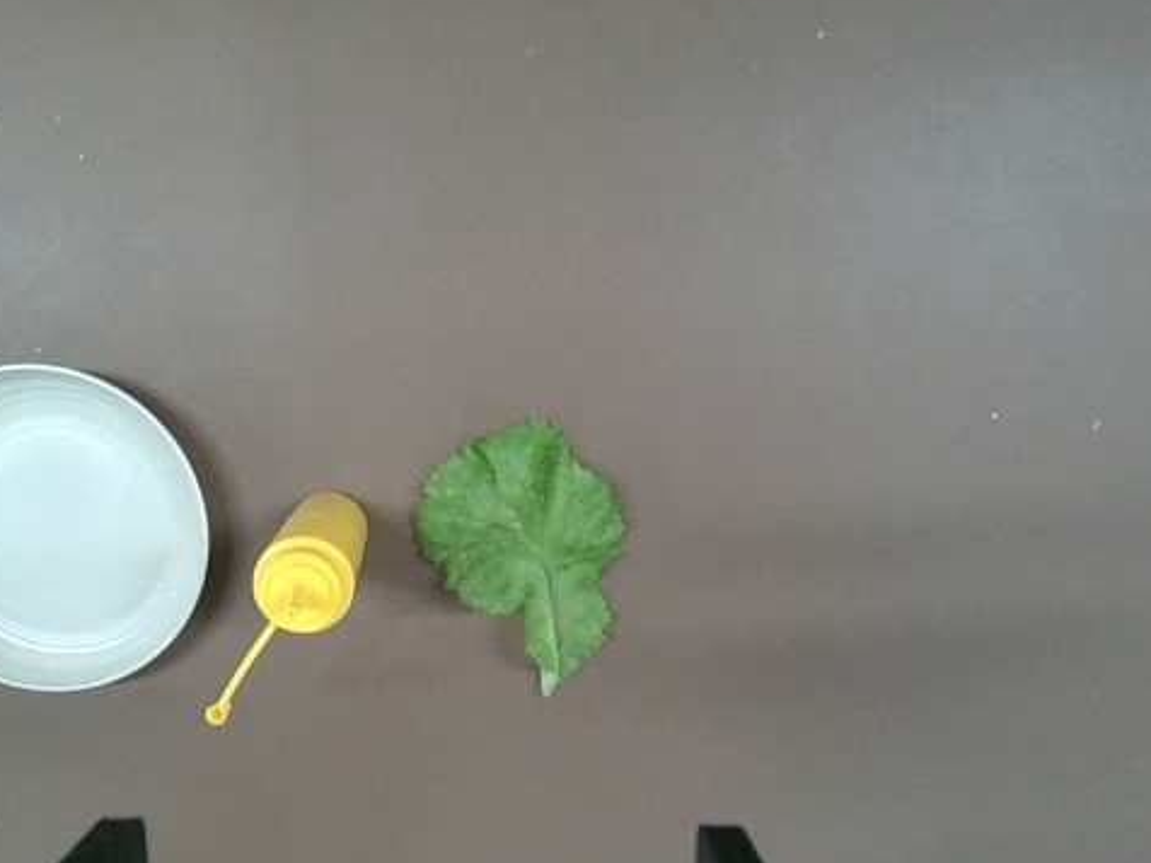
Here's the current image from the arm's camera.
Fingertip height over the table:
418 mm
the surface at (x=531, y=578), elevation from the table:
33 mm
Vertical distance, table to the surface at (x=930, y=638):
0 mm
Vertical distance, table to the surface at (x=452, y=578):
25 mm
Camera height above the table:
568 mm
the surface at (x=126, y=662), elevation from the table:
22 mm
